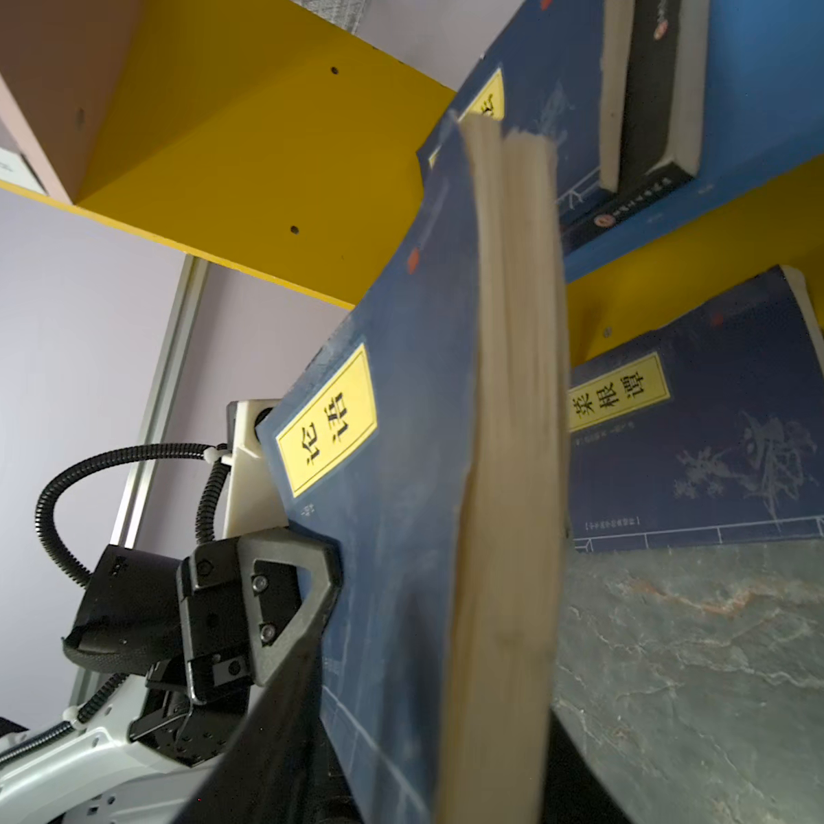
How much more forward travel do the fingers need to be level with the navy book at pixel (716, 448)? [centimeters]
16.7 centimeters
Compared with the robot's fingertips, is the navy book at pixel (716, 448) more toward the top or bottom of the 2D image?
top
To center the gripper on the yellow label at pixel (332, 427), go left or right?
left
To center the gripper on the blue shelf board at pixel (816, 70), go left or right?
right
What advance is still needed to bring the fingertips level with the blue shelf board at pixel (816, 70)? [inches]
4.1 inches
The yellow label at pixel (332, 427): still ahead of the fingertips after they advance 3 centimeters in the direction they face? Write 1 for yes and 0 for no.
1
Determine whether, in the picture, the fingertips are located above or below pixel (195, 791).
above
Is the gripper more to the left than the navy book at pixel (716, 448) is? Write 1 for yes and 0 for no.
1
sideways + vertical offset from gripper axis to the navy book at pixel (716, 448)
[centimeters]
right by 18.9 centimeters; down by 6.0 centimeters
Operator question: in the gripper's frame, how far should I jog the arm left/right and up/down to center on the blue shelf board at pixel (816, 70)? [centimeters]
right by 12.8 centimeters; up by 10.7 centimeters
